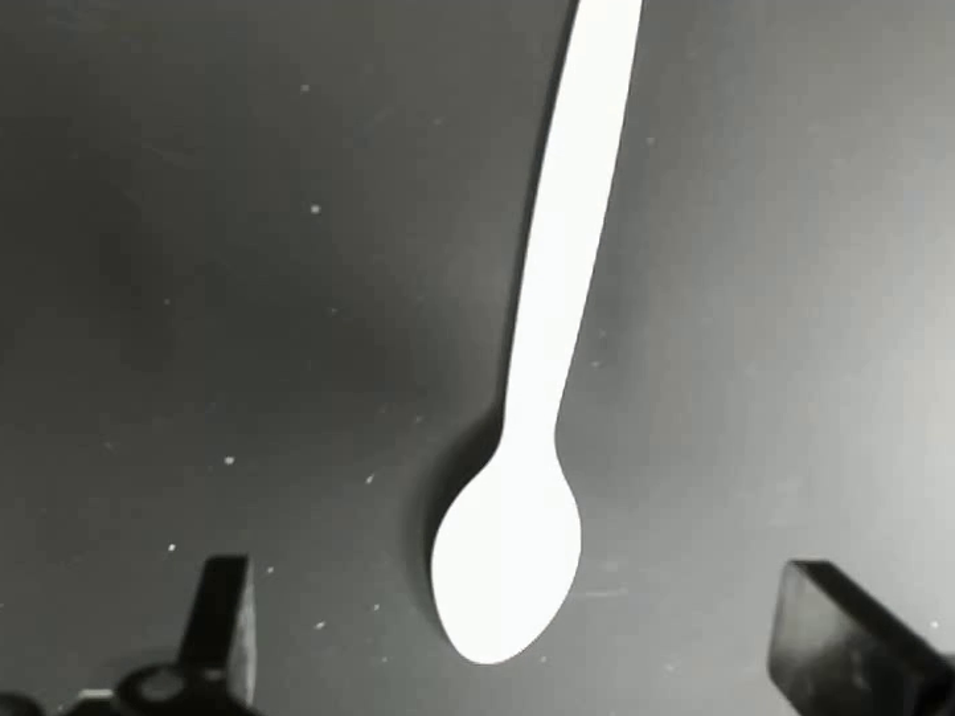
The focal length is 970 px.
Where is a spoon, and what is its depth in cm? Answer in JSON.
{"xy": [505, 547], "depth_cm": 21.4}
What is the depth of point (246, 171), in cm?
18.6
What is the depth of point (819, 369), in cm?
19.8
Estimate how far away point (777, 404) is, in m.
0.201
